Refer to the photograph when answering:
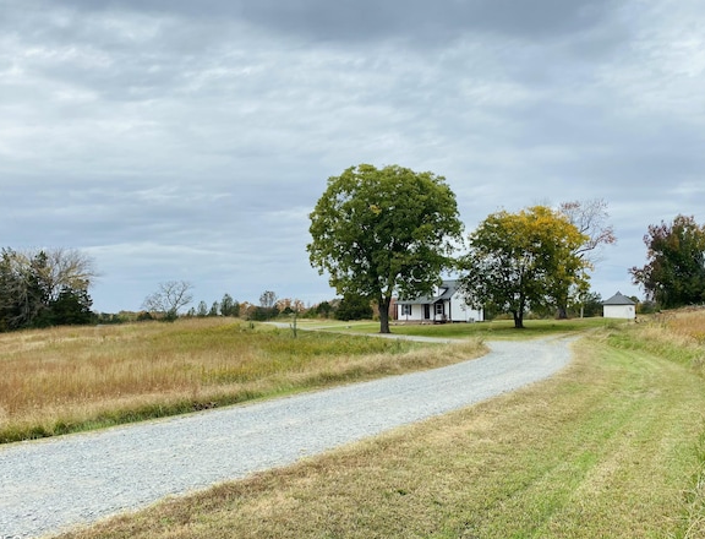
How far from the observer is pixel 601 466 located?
6054 millimetres

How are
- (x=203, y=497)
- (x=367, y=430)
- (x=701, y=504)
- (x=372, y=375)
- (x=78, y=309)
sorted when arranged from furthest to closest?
1. (x=78, y=309)
2. (x=372, y=375)
3. (x=367, y=430)
4. (x=203, y=497)
5. (x=701, y=504)

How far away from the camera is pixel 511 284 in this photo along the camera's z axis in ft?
131

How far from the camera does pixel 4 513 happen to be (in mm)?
5074

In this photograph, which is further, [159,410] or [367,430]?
[159,410]

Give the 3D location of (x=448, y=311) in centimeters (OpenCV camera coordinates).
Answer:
(1095, 481, 6038)

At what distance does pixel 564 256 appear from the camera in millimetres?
38241

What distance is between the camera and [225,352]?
19456mm

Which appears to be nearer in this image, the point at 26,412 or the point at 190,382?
the point at 26,412

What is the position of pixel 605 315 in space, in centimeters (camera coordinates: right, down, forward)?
(2760, 502, 5744)

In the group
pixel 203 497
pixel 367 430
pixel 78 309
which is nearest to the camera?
pixel 203 497

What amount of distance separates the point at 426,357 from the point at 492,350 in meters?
5.97

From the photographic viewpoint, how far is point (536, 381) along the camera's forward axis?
41.8 ft

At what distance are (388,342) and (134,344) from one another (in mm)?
13247

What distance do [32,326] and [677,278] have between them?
64990 millimetres

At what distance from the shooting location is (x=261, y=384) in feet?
41.7

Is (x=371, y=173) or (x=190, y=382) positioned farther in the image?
(x=371, y=173)

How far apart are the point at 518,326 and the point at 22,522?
1543 inches

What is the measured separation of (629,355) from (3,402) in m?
19.3

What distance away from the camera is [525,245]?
38.8m

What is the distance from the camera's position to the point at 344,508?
15.8 ft

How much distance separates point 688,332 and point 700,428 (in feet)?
52.3

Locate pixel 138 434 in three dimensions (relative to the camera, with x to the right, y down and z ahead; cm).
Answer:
(-335, 259, 849)
